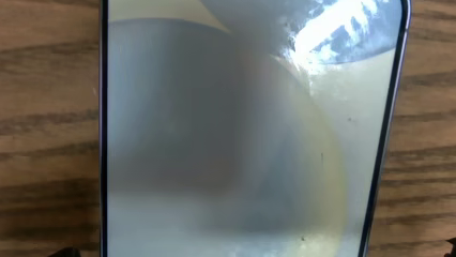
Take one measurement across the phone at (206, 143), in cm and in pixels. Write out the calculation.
True size ≈ 7.6 cm
Opposite edges: (101, 143), (385, 143)
Size in the image = 385 − 101 = 284 px
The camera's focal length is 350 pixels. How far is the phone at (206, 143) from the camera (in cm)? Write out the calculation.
Depth = focal length × true size ÷ size in the image = 350 × 7.6 ÷ 284 = 9.4 cm
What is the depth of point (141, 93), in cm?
8.8
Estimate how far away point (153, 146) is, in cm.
9.1
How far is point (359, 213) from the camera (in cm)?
9.8
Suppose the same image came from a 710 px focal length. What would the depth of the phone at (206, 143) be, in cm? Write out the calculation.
Depth = focal length × true size ÷ size in the image = 710 × 7.6 ÷ 284 = 19.0 cm
